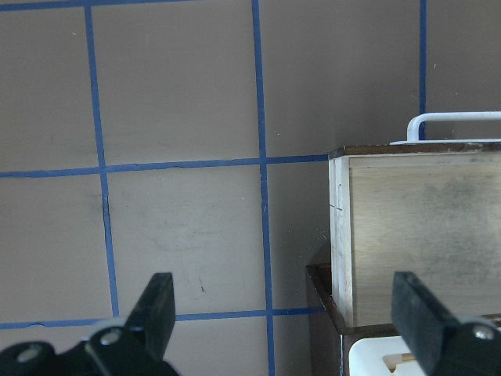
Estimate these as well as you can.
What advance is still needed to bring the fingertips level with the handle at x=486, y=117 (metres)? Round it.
0.26 metres

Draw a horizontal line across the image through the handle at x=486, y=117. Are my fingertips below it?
yes

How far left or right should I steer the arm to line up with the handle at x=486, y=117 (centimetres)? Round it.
right by 23 centimetres

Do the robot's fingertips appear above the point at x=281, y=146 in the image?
no

